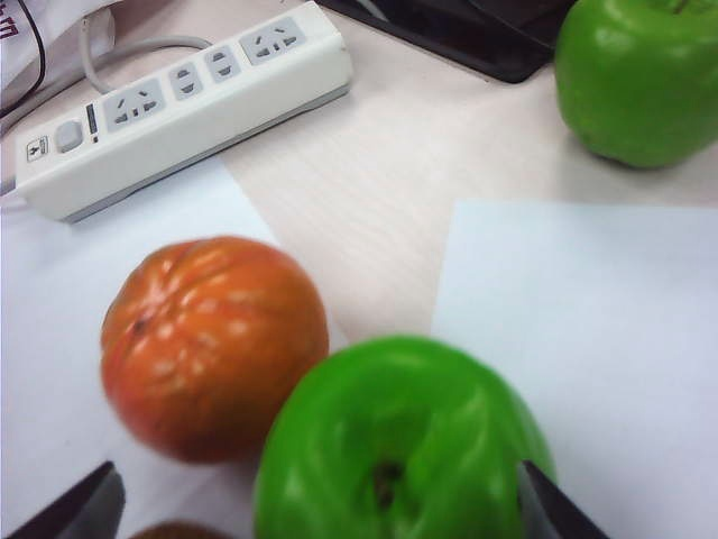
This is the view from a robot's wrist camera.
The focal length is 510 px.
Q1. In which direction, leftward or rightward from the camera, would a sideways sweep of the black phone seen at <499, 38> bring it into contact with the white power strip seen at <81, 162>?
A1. Leftward.

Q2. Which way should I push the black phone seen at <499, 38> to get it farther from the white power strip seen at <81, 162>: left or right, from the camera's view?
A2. Right.

